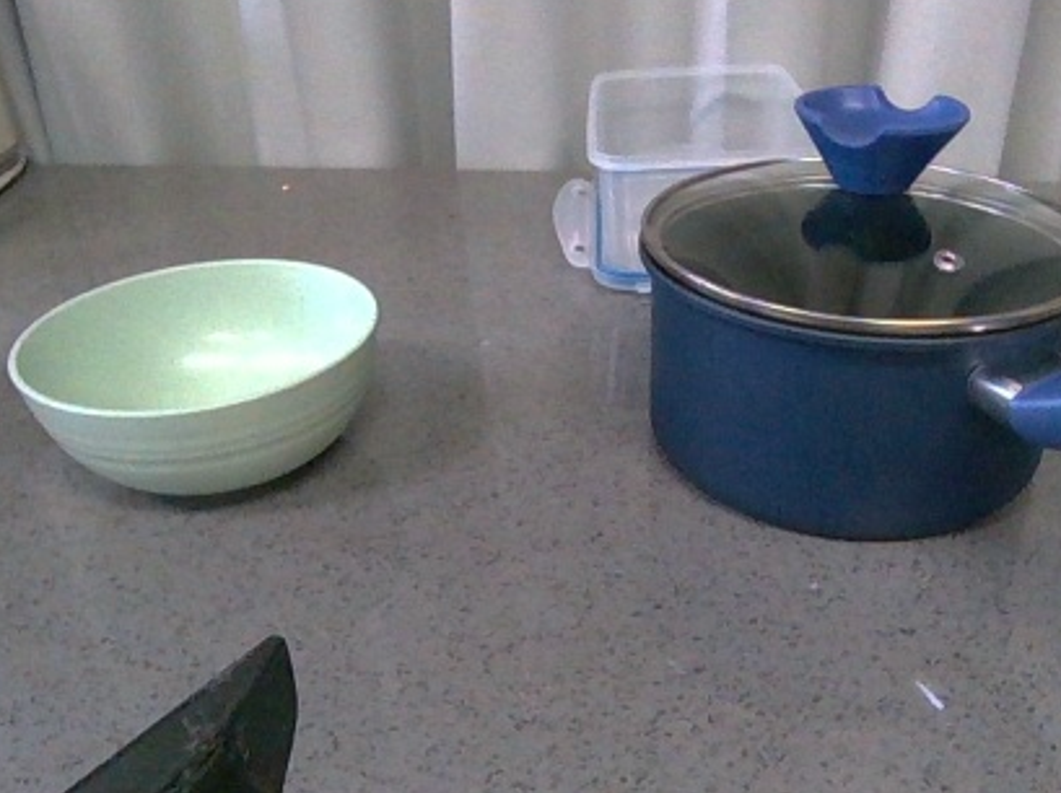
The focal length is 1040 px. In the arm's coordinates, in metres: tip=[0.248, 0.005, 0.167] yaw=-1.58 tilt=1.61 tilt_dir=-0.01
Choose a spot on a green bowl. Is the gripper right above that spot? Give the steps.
Green bowl: pixel (203, 377)
Spot straight below the gripper: below the picture
Error right in the picture ≈ -0.195 m
Error up in the picture ≈ 0.332 m
Picture right, in the arm's axes = (cos(yaw), sin(yaw)) = (cos(-1.58), sin(-1.58)) = (-0.009, -1.000)
Picture up, in the arm's axes = (-sin(yaw), cos(yaw)) = (1.000, -0.009)
Move = error right · picture right + error up · picture up = -0.195 · (-0.009, -1.000) + 0.332 · (1.000, -0.009) = (0.334, 0.192) m
Target = tip + move = (0.248, 0.005) + (0.334, 0.192) = (0.582, 0.197) m
Length of the move = √(0.334² + 0.192²) = 0.385 m
Lined up (within 0.02 m)? 0.385 ≥ 0.02, so no
